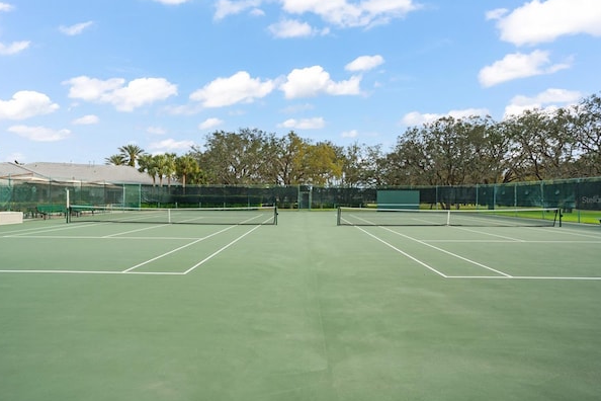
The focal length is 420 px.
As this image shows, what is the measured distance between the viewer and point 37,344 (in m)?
4.09

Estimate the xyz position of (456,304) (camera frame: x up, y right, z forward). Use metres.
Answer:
(-1.42, 2.13, 5.76)

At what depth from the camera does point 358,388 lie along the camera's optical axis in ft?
10.7

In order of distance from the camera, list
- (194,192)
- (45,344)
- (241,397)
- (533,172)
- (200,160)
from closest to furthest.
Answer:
(241,397), (45,344), (194,192), (533,172), (200,160)

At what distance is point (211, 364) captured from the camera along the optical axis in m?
3.66

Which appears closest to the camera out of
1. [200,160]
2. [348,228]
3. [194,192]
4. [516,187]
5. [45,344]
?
[45,344]

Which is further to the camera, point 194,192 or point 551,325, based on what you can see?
point 194,192

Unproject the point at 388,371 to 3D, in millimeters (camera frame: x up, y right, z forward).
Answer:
(-1445, 740, 3564)

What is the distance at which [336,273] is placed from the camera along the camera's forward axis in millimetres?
7854

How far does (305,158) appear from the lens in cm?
5397

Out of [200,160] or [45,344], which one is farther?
[200,160]

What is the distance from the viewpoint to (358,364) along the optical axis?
3.71 meters

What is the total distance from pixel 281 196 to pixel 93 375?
34962mm

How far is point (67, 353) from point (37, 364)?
0.89ft

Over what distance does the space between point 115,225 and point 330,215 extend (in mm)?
16267

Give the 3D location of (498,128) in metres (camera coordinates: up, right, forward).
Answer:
(7.67, 20.95, 44.70)

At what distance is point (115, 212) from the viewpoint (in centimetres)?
3562

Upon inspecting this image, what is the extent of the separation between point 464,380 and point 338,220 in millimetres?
17460

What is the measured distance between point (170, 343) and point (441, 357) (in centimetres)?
260

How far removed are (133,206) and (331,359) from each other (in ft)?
118

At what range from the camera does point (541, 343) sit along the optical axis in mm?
4282

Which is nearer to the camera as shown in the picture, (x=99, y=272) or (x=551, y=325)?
(x=551, y=325)

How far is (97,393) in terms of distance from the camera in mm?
3132
